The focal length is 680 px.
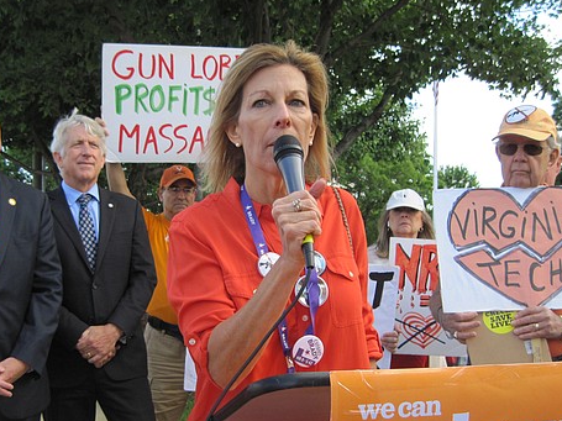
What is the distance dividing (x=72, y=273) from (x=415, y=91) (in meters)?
8.22

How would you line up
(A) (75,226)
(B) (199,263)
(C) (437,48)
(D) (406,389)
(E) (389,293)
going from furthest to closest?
(C) (437,48), (E) (389,293), (A) (75,226), (B) (199,263), (D) (406,389)

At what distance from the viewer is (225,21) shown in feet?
28.4

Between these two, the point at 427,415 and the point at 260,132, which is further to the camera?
the point at 260,132

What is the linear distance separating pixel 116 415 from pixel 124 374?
23cm

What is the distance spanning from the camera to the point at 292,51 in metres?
2.07

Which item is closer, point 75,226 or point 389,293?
point 75,226

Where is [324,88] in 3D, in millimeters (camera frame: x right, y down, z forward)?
(134, -381, 2156)

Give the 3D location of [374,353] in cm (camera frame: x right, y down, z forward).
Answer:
(28, 43, 205)

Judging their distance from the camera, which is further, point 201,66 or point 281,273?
point 201,66

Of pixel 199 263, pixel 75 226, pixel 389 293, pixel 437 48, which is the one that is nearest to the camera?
pixel 199 263

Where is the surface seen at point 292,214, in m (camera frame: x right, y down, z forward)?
(0.02, 0.01, 1.49)

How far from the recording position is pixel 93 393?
146 inches

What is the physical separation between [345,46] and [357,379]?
30.1 feet

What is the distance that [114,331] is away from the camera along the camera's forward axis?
3613mm

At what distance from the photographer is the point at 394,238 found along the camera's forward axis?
4.75 metres

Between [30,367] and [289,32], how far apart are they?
6721mm

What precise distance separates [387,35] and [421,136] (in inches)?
672

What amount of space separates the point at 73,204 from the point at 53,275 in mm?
600

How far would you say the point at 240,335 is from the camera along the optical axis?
62.9 inches

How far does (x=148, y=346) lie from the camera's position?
15.4 ft

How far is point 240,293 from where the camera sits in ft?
5.81

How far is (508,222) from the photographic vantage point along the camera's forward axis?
7.75 ft
